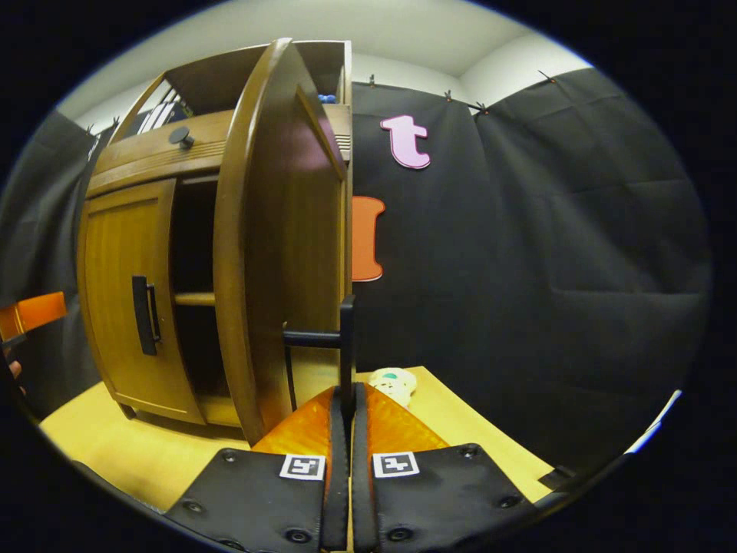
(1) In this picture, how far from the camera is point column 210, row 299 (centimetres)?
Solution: From the lens, point column 210, row 299 is about 34.0 cm away.
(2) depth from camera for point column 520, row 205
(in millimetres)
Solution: Point column 520, row 205 is at a depth of 845 mm.
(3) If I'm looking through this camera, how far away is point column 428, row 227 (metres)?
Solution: Point column 428, row 227 is at a depth of 0.901 m.
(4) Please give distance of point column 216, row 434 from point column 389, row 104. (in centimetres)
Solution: A string stretched from point column 216, row 434 to point column 389, row 104 would measure 148.6 cm.
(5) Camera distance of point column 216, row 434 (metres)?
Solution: The estimated depth of point column 216, row 434 from the camera is 0.399 m.
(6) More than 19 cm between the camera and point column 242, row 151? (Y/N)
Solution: N.
